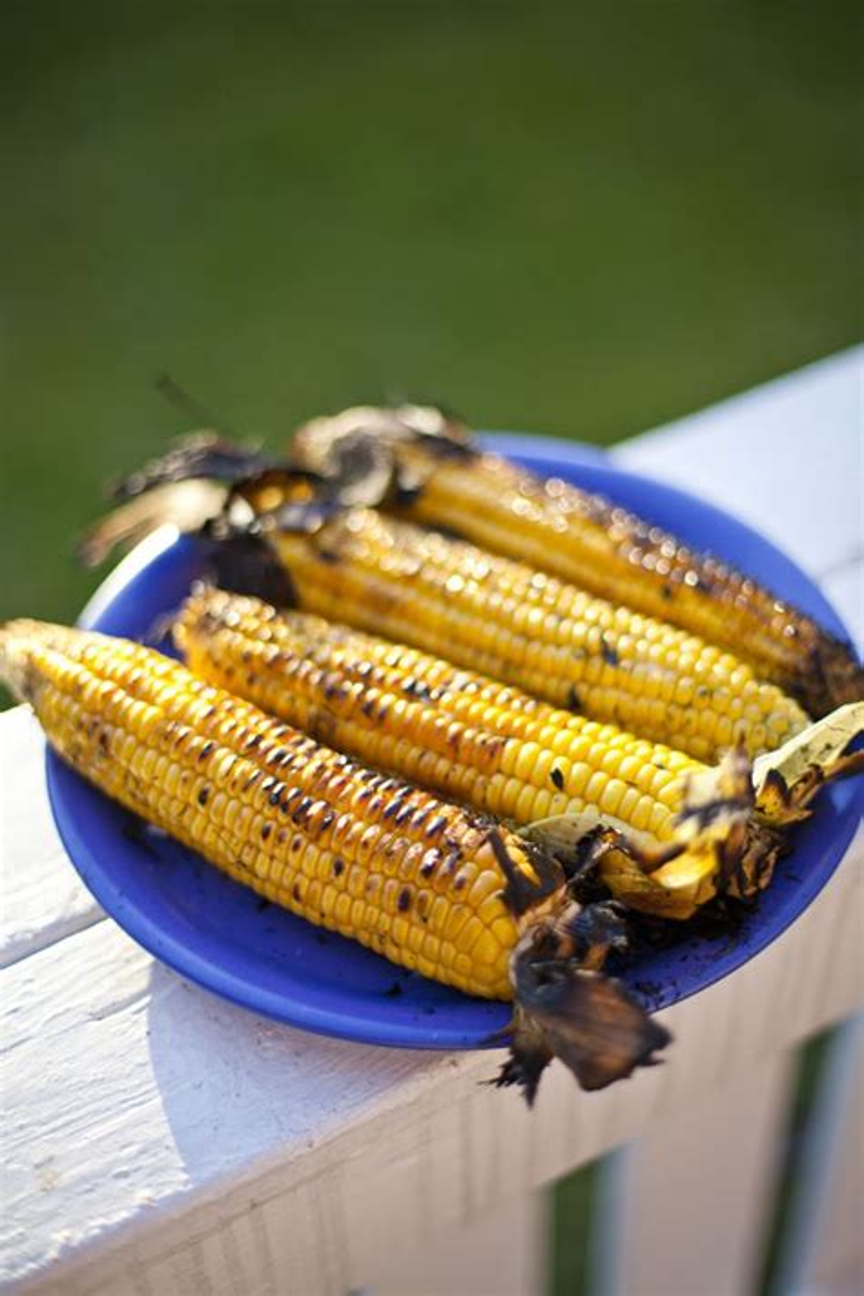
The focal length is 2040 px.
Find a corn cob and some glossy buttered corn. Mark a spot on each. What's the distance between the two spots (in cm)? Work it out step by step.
Corn cob: pixel (491, 618), depth ≈ 58.2 cm
Glossy buttered corn: pixel (454, 737), depth ≈ 53.9 cm
Gap in the image plane ≈ 3.4 cm
Depth gap = 58.2 - 53.9 = 4.3 cm
Total distance = √(gap in the image plane² + depth gap²) = √(3.4² + 4.3²) = 5.5 cm
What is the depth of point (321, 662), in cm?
56.5
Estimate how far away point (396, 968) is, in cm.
52.2
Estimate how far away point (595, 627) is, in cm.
57.2
